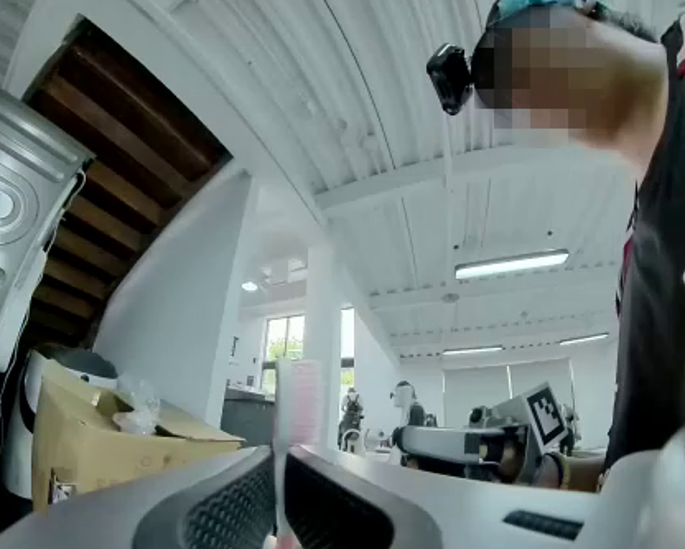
- depth at the surface at (x=353, y=178) (feet): 6.8
- foreground pick, the surface at (x=269, y=299) vs the surface at (x=428, y=264): surface at (x=428, y=264)
- the surface at (x=316, y=233) vs the surface at (x=170, y=243) farther: surface at (x=316, y=233)
